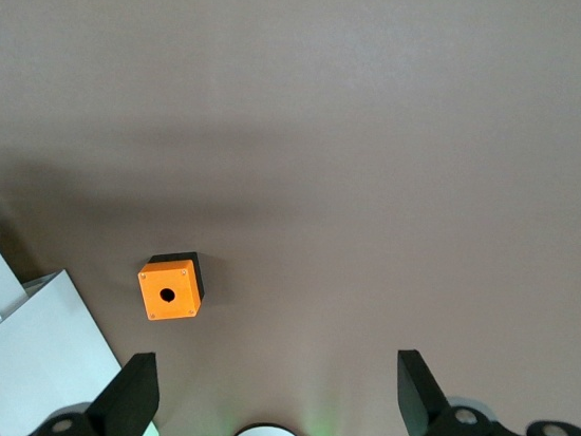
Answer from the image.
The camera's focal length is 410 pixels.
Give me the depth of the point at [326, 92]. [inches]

22.3 inches

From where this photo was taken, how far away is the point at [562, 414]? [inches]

29.0 inches

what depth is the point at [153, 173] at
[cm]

60.6 centimetres

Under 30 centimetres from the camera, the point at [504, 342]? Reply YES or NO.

NO

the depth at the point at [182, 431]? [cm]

76.0 centimetres

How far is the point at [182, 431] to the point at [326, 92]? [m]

0.649 metres

